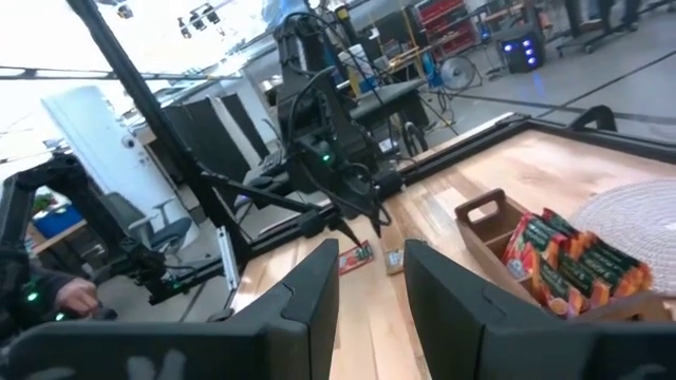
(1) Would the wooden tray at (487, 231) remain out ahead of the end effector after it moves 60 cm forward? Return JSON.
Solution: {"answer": false}
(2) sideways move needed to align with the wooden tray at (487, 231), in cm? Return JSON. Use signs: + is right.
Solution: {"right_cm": 19.4}
